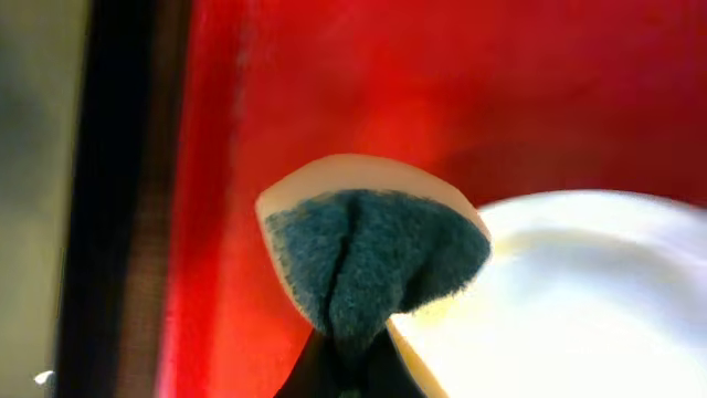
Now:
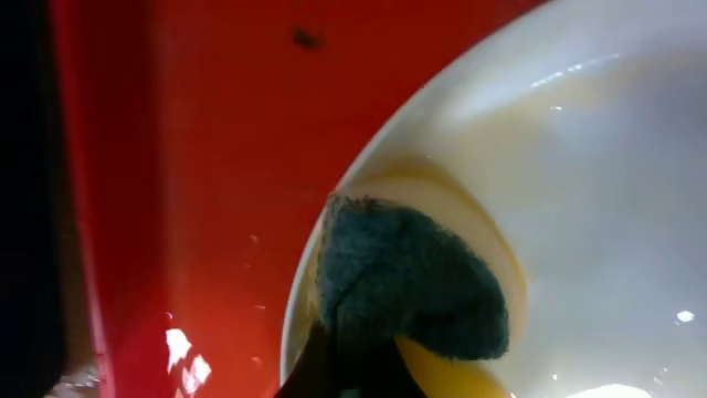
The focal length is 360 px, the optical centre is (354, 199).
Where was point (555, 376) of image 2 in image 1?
out of view
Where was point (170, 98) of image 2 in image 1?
[226, 232]
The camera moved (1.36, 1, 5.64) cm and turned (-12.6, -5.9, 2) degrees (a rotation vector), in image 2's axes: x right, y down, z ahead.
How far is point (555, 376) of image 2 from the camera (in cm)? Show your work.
In image 1: out of view, so can't triangulate
Depth ~ 9.6 cm
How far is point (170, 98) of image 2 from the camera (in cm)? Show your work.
In image 1: (226, 232)
Lens distortion: small
Corrected for the turn = (226, 232) rotated by (12.6, 5.9, -2) degrees = (266, 156)
Parallax in x = 266 - 170 = 96 px
Pixels from centre = 266 - 354 = -88 px
Depth = (focal length * move right - pixels from centre * move ahead) / parallax = (360 * 1.36 - (-88) * 5.64) / 96 = (489.6 - (-496.32)) / 96 = 985.92 / 96 = 10.3 cm
